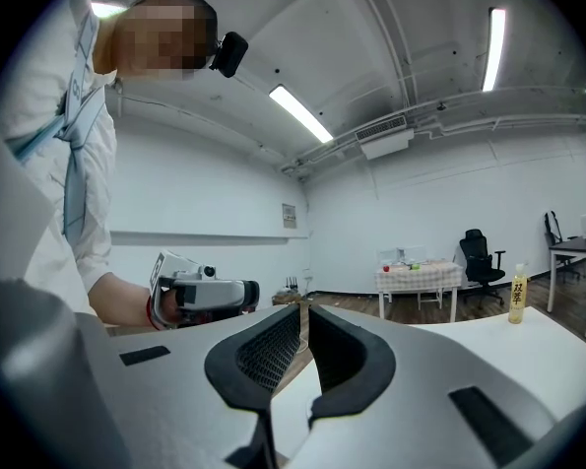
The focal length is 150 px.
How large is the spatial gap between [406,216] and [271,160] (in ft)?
9.640

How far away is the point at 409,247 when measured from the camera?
1.744 meters

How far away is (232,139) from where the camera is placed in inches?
87.84

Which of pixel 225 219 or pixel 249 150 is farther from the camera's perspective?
pixel 249 150

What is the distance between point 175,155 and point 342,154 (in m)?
3.118

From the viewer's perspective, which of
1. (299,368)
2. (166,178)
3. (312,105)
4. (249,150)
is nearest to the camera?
(299,368)

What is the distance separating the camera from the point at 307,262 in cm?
364.5

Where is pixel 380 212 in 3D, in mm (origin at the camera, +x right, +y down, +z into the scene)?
(1746, -441, 2671)

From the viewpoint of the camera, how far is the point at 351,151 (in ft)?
9.763

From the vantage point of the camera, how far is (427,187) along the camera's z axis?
2055 mm

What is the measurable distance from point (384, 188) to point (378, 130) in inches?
45.27

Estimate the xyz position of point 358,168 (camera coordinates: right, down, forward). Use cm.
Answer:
(143.6, -146.2, 296.6)

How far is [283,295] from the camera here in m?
2.772

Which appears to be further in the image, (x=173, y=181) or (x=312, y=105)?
(x=312, y=105)

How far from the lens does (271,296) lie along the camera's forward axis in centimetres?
278.3

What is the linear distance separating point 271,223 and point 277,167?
1.320 metres

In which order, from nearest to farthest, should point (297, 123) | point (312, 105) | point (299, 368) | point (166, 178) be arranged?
point (299, 368), point (166, 178), point (312, 105), point (297, 123)

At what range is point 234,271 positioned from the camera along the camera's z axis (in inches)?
91.61

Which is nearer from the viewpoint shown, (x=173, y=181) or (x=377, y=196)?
(x=173, y=181)

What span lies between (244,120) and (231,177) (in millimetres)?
995

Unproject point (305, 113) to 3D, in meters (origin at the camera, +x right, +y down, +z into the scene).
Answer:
(0.145, -1.531, 1.569)

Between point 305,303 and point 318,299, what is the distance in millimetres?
370

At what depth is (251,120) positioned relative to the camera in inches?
82.13
